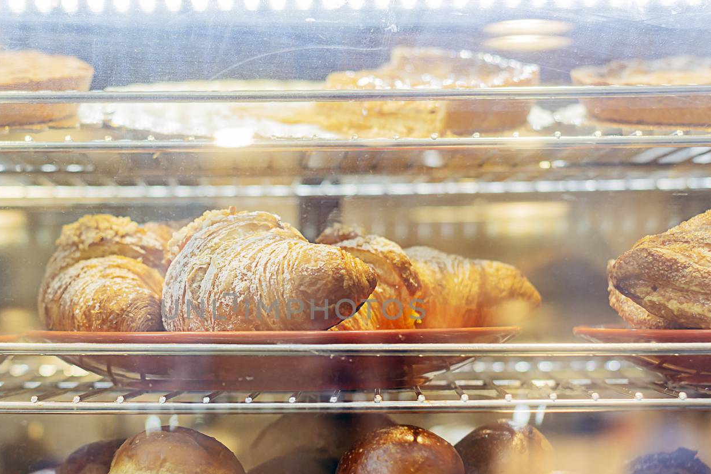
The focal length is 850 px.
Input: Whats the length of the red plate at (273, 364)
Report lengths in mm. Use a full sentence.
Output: The longest measurement of the red plate at (273, 364) is around 269 mm.
